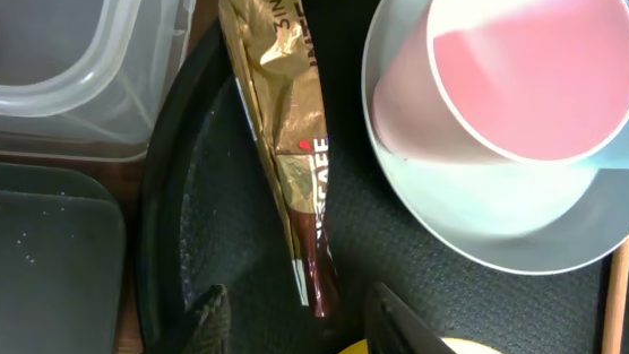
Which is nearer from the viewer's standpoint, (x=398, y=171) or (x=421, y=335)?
(x=421, y=335)

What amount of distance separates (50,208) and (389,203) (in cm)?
16.5

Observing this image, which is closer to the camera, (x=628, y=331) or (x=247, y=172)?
(x=247, y=172)

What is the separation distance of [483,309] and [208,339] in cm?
17.6

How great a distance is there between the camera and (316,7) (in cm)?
20.1

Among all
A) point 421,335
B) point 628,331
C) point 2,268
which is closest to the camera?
point 421,335

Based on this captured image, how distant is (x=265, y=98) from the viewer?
160 millimetres

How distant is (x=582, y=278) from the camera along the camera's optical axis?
0.715ft

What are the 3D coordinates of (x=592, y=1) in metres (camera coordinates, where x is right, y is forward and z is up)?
(0.096, 0.129, 0.061)

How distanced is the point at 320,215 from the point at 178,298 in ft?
0.261

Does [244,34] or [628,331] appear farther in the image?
[628,331]

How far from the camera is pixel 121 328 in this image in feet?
0.542

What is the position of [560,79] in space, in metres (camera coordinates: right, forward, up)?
(0.092, 0.139, 0.036)

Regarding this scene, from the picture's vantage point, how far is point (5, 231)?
0.517ft

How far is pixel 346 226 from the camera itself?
19.2 centimetres

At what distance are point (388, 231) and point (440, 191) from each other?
3.6 centimetres

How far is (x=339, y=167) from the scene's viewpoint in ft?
0.640

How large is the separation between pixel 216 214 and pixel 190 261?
0.083 feet

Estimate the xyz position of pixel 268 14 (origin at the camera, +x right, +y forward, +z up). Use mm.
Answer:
(-19, 152, 68)

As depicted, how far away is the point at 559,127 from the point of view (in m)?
0.131

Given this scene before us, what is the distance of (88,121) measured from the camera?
0.167 m

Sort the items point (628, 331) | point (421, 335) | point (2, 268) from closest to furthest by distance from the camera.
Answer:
point (421, 335), point (2, 268), point (628, 331)
